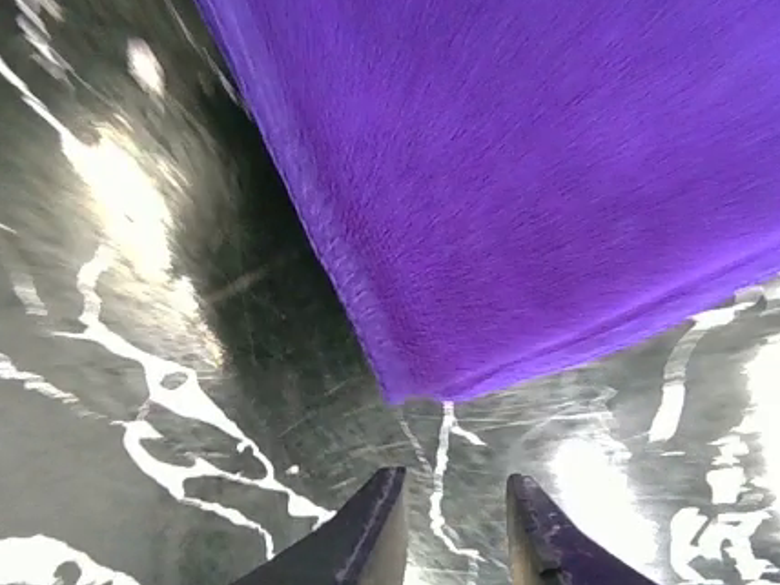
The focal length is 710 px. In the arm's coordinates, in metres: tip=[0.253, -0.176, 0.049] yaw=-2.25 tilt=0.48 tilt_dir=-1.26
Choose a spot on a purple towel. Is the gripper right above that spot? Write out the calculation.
Purple towel: at (542, 153)
Where the gripper would land: (416, 403)
Offset right in the image ≈ 0.022 m
Offset up in the image ≈ 0.064 m
Image right, in the arm's axes = (cos(yaw), sin(yaw)) = (cos(-2.25), sin(-2.25)) = (-0.628, -0.778)
Image up, in the arm's axes = (-sin(yaw), cos(yaw)) = (0.778, -0.628)
Move = offset right · image right + offset up · image up = 0.022 · (-0.628, -0.778) + 0.064 · (0.778, -0.628) = (0.036, -0.057) m
Target = tip + move = (0.253, -0.176) + (0.036, -0.057) = (0.289, -0.233) m
Length of the move = √(0.036² + (-0.057)²) = 0.067 m
Lined up (within 0.02 m)? 0.067 ≥ 0.02, so no
